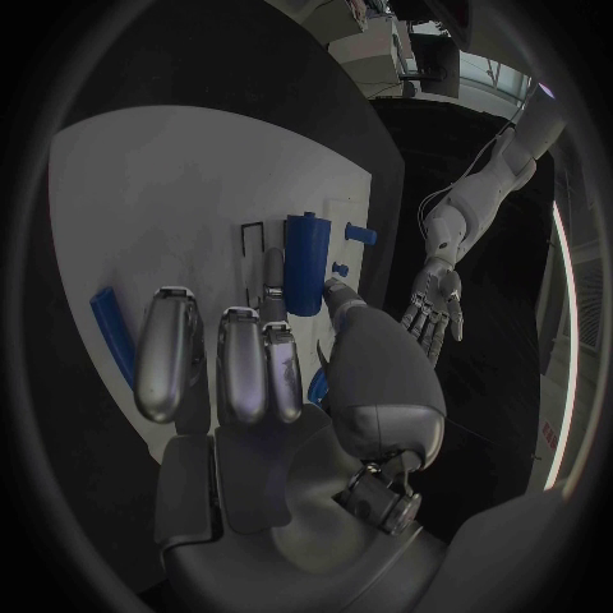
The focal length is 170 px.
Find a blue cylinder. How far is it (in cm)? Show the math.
Position in the image: (309, 235)
Edges: (285, 263), (325, 266)
Apparent size = √((325 − 285)² + (266 − 263)²) = 40 px
Real size ≈ 2.9 cm
Distance from the camera = focal length × real size / apparent size = 170 × 2.9 / 40 = 12.3 cm
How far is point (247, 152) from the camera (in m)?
0.104
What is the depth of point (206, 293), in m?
0.111
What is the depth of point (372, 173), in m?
0.284
